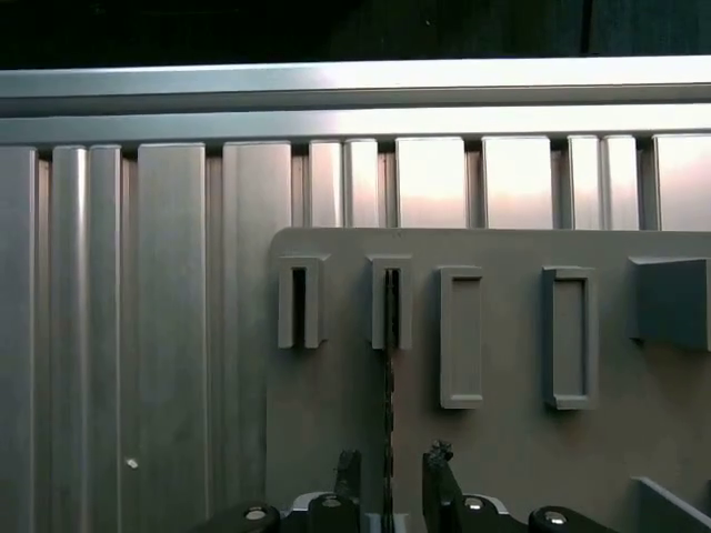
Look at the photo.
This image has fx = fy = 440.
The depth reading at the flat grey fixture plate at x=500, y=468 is 0.191 m.
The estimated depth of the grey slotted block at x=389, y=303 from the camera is 0.168 m.
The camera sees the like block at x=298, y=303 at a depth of 0.175 m.
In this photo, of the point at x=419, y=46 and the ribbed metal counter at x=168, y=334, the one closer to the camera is the ribbed metal counter at x=168, y=334.
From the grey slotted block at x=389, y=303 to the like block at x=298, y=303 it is 0.036 m.
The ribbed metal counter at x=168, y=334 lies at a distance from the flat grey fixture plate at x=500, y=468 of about 0.159 m.
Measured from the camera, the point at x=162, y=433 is 0.197 m away.
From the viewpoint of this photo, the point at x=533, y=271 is 0.193 m away.
